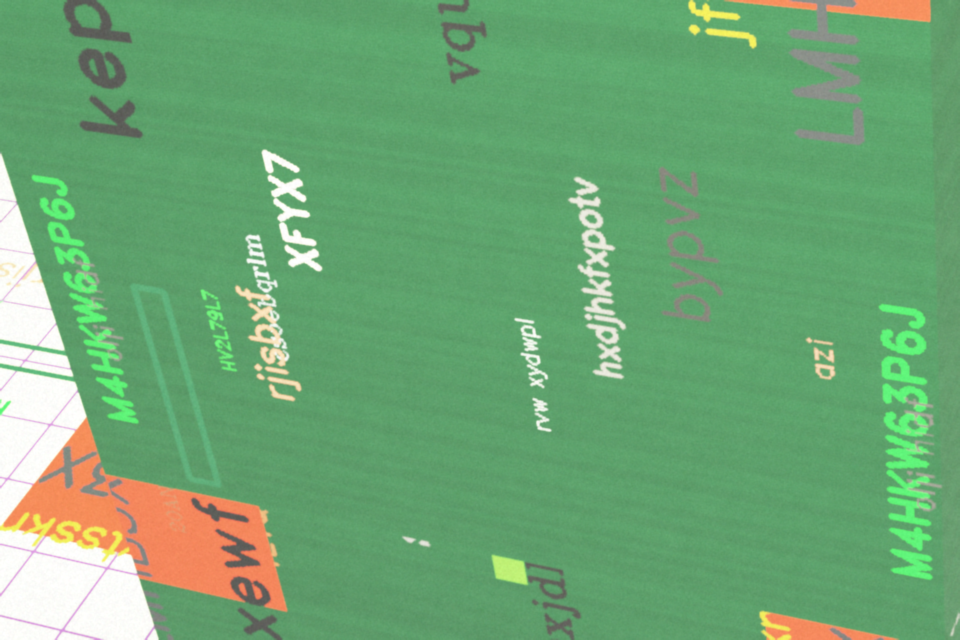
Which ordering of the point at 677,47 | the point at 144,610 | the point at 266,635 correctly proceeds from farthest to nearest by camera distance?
the point at 144,610 → the point at 266,635 → the point at 677,47

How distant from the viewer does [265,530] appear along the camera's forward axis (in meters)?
0.523

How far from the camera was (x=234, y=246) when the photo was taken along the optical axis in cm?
46.9

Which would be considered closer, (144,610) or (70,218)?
(70,218)

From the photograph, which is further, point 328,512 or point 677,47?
point 328,512

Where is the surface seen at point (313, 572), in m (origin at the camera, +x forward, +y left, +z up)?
(0.526, 0.037, -0.056)

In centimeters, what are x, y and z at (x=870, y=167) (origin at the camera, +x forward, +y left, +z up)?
(39.3, -6.5, 2.5)

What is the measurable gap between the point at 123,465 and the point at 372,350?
8.6 cm

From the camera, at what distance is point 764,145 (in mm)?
399

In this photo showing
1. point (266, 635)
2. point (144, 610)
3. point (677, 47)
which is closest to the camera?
point (677, 47)

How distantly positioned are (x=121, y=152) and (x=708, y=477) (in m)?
0.131

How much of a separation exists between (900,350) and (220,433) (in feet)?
0.526

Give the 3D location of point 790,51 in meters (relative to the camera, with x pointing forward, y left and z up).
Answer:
(0.385, -0.050, 0.044)

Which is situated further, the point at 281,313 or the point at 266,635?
the point at 266,635

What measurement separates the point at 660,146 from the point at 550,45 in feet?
0.085

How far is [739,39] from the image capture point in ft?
1.270

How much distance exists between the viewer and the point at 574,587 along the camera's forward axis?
1.617ft

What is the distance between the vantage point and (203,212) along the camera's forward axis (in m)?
0.466

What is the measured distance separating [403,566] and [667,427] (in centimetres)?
8.6

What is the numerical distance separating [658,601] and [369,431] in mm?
69

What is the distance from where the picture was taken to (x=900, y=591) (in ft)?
1.490

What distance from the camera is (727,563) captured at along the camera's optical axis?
469 mm

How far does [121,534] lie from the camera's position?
666mm
